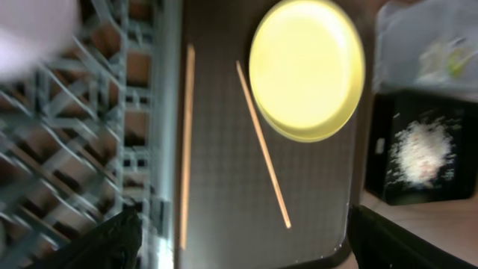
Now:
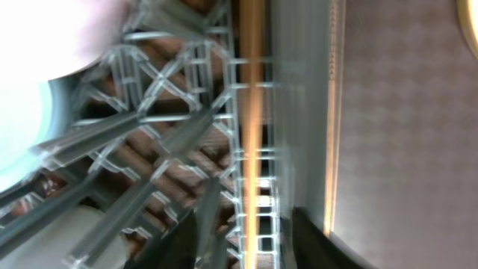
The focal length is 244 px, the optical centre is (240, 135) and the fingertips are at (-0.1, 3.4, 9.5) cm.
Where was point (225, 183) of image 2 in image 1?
[109, 176]
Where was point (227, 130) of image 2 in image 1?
[116, 135]
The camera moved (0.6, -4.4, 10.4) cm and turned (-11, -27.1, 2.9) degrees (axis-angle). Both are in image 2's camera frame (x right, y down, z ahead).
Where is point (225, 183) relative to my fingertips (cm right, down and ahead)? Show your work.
Match in image 1: (109, 176)
Lens distortion: small
Corrected for the turn = (109, 176) rotated by (11, 27.1, -2.9) degrees = (237, 129)
Parallax in y = 129 - 183 = -54 px
Pixels from centre = 129 - 135 = -6 px
Depth = (focal length × move down - pixels from centre × move ahead) / parallax = (244 × (-4.4) - (-6) × 10.4) / (-54) = (-1073.6 - (-62.4)) / (-54) = -1011.2 / (-54) = 18.7 cm
Right of the camera = (x - centre x) × depth / focal length = (225 - 240) × 18.7 / 244 = -1.1 cm
Down from the camera = (y - centre y) × depth / focal length = (183 - 135) × 18.7 / 244 = 3.7 cm
Offset = (right, down, depth) - fingertips = (-1.1, 3.7, 18.7) - (-0.1, 3.4, 9.5) = (-1.0, 0.3, 9.2) cm
Would closing now pinch that exact spot? no
